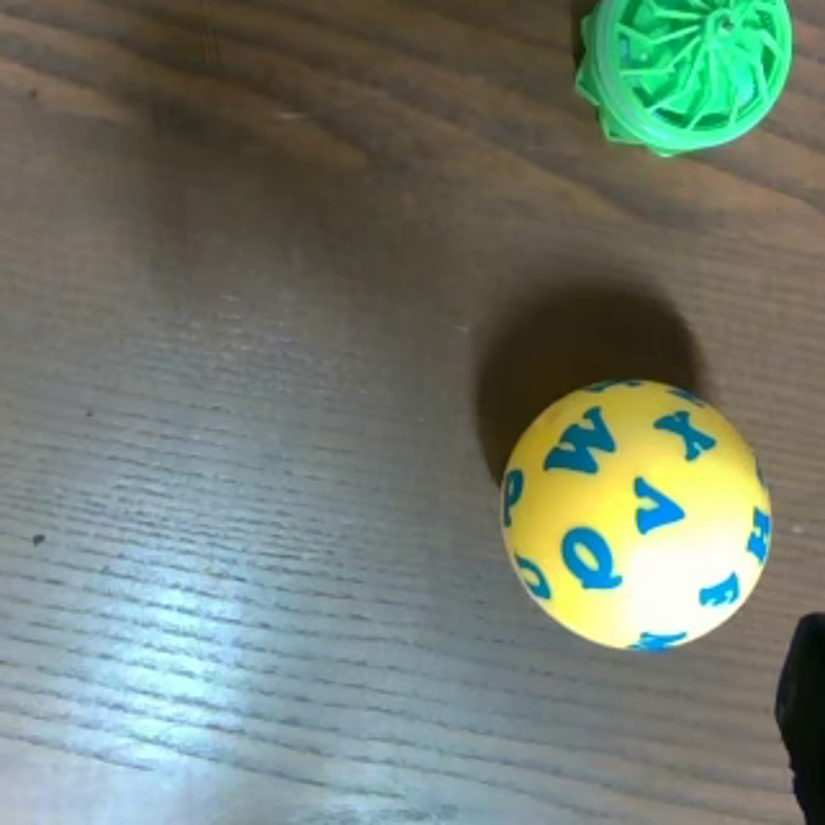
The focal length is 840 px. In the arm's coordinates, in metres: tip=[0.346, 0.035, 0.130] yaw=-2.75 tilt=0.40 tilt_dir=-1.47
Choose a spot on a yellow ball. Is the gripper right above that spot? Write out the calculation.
Yellow ball: at (636, 499)
Going straight down, the gripper lands at: (309, 449)
Error right in the image ~ 0.069 m
Error up in the image ~ -0.001 m
Image right, in the arm's axes = (cos(yaw), sin(yaw)) = (cos(-2.75), sin(-2.75)) = (-0.924, -0.382)
Image up, in the arm's axes = (-sin(yaw), cos(yaw)) = (0.382, -0.924)
Move = error right * image right + error up * image up = 0.069 * (-0.924, -0.382) + (-0.001) * (0.382, -0.924) = (-0.064, -0.025) m
Goal = tip + move = (0.346, 0.035) + (-0.064, -0.025) = (0.282, 0.010) m
Length of the move = sqrt((-0.064)**2 + (-0.025)**2) = 0.069 m
Lined up (within 0.02 m)? 0.069 >= 0.02, so no
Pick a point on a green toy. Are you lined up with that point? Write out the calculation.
Green toy: at (687, 29)
Going straight down, the gripper lands at: (309, 449)
Error right in the image ~ 0.092 m
Error up in the image ~ 0.109 m
Image right, in the arm's axes = (cos(yaw), sin(yaw)) = (cos(-2.75), sin(-2.75)) = (-0.924, -0.382)
Image up, in the arm's axes = (-sin(yaw), cos(yaw)) = (0.382, -0.924)
Move = error right * image right + error up * image up = 0.092 * (-0.924, -0.382) + 0.109 * (0.382, -0.924) = (-0.043, -0.136) m
Goal = tip + move = (0.346, 0.035) + (-0.043, -0.136) = (0.303, -0.101) m
Length of the move = sqrt((-0.043)**2 + (-0.136)**2) = 0.143 m
Lined up (within 0.02 m)? 0.143 >= 0.02, so no
